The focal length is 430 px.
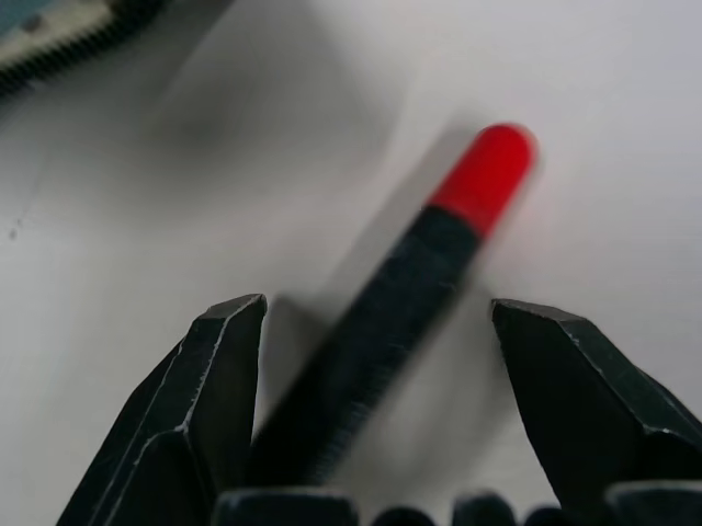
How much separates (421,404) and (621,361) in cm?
4.7

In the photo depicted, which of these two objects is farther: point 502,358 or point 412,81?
point 412,81

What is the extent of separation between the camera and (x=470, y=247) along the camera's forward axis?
0.337 feet

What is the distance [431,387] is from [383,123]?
0.254ft

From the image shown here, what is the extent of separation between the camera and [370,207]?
4.78 inches

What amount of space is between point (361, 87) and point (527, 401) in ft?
0.34

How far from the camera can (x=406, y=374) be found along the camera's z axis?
0.345ft

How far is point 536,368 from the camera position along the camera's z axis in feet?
0.27

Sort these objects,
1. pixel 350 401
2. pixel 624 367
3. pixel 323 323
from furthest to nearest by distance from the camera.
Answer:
1. pixel 323 323
2. pixel 350 401
3. pixel 624 367

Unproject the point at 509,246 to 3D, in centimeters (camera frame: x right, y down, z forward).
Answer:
(4.3, -0.4, 11.3)

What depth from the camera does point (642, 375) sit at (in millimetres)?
65

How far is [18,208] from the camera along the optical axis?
0.444 ft

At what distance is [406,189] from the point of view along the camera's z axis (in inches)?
4.80

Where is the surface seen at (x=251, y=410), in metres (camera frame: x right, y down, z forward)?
(-0.019, 0.030, 0.086)

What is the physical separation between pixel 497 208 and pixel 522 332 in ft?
0.11

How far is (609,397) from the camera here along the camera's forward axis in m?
0.06

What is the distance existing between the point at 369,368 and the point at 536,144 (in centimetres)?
8.1

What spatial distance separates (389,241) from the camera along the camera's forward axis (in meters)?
0.12

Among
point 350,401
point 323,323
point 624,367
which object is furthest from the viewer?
point 323,323

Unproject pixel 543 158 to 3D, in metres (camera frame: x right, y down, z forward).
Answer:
(0.055, -0.029, 0.119)

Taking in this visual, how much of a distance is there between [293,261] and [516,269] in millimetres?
58

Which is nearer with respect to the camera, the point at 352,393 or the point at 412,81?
the point at 352,393
